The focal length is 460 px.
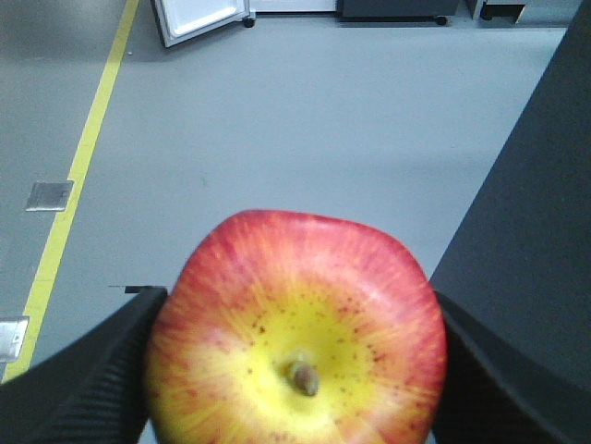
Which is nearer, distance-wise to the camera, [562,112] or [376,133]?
[562,112]

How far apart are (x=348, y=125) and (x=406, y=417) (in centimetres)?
155.5

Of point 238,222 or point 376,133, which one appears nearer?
point 238,222

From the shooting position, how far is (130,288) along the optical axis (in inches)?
48.56

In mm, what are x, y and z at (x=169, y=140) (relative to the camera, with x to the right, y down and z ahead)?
(-427, -233, 1558)

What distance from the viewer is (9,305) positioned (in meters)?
1.204

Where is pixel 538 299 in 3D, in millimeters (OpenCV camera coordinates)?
(319, 119, 597)

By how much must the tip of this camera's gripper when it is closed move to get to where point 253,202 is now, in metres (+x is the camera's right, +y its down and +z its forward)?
(-0.127, -0.049, 1.293)

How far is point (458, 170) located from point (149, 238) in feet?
3.259

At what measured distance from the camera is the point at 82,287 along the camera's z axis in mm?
1235

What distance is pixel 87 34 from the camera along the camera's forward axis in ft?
6.274

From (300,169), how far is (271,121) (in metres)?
0.246

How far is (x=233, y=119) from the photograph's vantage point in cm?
161.5

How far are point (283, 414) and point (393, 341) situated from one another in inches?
1.10

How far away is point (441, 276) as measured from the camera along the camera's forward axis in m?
0.973

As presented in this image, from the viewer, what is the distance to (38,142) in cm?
154.8

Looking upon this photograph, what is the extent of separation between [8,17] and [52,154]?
36.59 inches

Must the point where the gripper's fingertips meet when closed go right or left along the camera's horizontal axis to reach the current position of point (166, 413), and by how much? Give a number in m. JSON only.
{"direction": "left", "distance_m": 0.027}

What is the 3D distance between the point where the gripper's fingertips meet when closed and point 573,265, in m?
0.514

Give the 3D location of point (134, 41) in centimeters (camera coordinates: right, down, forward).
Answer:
(-65.9, -68.9, 188.6)

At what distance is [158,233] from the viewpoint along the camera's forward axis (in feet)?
4.382

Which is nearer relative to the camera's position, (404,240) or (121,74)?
(404,240)

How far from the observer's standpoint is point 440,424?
0.355 feet

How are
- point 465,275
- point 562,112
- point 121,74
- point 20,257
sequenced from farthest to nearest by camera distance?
point 121,74, point 20,257, point 465,275, point 562,112

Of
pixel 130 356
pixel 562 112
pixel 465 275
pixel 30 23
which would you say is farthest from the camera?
pixel 30 23

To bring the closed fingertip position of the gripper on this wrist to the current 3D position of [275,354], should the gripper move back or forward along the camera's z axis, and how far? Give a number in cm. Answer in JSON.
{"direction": "back", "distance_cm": 2.3}

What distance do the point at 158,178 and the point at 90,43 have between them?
823mm
